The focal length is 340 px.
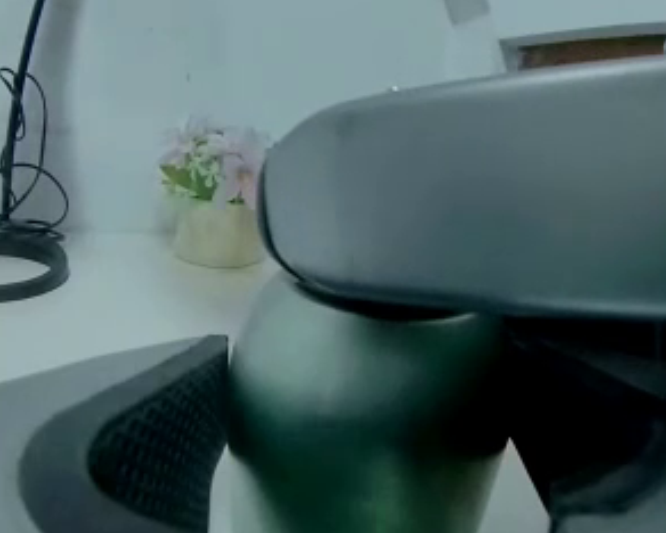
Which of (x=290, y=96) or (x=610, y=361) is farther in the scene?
(x=290, y=96)

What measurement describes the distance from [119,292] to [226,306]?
0.102m

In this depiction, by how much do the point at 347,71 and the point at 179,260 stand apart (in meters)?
0.528

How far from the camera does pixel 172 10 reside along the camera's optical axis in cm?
41.5

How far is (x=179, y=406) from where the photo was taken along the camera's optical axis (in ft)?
0.301

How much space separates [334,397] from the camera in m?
0.088

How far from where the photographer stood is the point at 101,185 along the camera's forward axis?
442mm

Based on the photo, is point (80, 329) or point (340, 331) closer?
point (340, 331)

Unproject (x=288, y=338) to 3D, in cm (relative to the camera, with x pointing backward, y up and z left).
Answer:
(-9.4, -1.9, 1.2)

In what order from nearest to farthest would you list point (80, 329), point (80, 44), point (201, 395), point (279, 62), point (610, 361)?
point (610, 361), point (201, 395), point (80, 329), point (80, 44), point (279, 62)

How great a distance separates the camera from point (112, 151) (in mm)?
438

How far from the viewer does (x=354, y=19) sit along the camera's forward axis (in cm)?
63.3

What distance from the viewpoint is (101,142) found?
42.4 centimetres

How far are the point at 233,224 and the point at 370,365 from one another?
1.109 ft

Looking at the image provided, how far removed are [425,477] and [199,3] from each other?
2.084 ft

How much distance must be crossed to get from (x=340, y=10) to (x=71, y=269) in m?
0.685

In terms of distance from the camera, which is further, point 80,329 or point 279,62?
point 279,62

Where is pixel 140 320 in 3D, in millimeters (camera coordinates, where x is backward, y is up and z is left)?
(-273, -48, 155)

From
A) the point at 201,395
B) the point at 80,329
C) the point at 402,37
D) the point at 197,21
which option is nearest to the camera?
the point at 201,395

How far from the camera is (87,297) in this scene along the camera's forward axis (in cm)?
28.5

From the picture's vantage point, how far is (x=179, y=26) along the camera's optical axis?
0.432 metres

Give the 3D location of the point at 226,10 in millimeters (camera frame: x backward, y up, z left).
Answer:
(-468, 419, 194)

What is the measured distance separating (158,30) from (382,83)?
512 millimetres
